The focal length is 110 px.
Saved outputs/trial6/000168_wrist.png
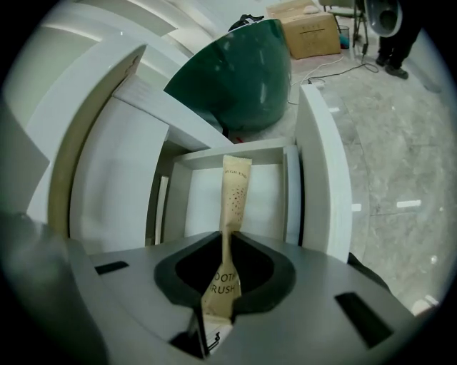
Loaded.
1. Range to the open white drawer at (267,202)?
6.6 inches
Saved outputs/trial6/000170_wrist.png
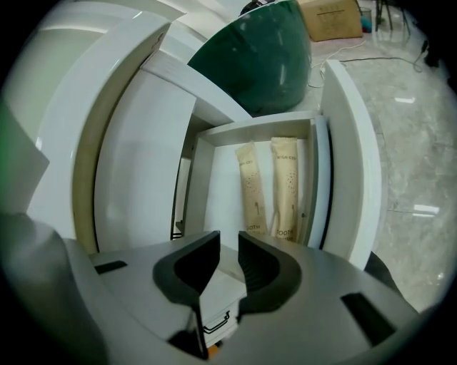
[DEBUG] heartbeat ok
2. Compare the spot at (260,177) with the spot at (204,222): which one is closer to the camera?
The spot at (260,177)
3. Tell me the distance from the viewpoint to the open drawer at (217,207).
9.4 inches
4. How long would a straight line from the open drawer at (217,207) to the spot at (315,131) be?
8.7 inches
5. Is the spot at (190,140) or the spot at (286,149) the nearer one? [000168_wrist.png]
The spot at (286,149)
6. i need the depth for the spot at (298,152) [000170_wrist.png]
6.2 inches
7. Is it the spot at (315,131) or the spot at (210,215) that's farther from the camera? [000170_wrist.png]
The spot at (210,215)
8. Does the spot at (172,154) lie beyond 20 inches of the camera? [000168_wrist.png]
Nope
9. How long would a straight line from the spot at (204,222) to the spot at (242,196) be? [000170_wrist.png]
4.9 inches
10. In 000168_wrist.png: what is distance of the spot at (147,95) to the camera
4.0 inches
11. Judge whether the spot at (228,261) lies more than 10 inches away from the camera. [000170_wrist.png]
Nope
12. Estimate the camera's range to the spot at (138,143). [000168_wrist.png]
4.1 inches
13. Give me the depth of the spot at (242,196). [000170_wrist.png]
8.1 inches
